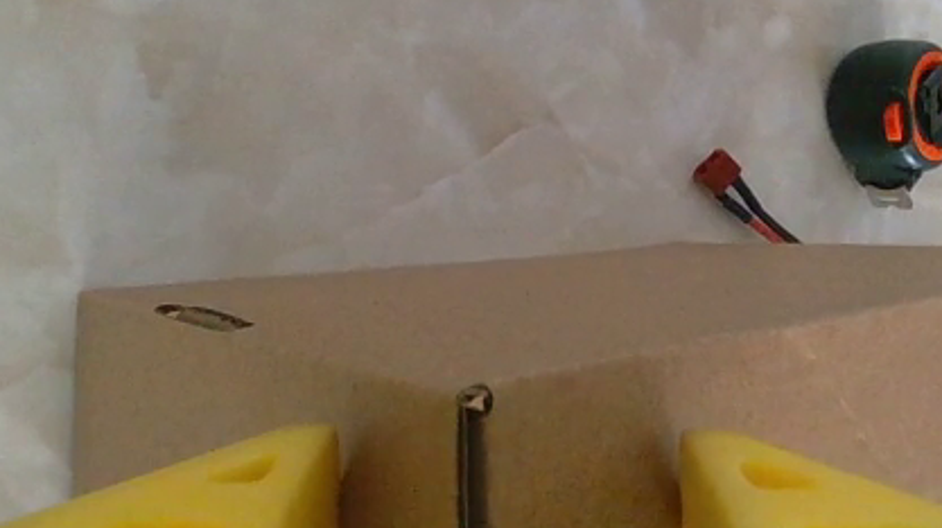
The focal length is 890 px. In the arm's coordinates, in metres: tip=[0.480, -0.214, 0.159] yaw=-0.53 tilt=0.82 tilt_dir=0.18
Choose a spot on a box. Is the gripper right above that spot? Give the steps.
Box: pixel (938, 373)
Spot straight below the gripper: (507, 473)
Offset right in the image ≈ 0.068 m
Offset up in the image ≈ 0.004 m
Image right, in the arm's axes = (cos(yaw), sin(yaw)) = (cos(-0.53), sin(-0.53)) = (0.863, -0.506)
Image up, in the arm's axes = (-sin(yaw), cos(yaw)) = (0.506, 0.863)
Move = offset right × image right + offset up × image up = 0.068 × (0.863, -0.506) + 0.004 × (0.506, 0.863) = (0.061, -0.031) m
Goal = tip + move = (0.480, -0.214) + (0.061, -0.031) = (0.541, -0.245) m
Distance to move = √(0.061² + (-0.031)²) = 0.068 m
Lined up (within 0.02 m)? 0.068 ≥ 0.02, so no
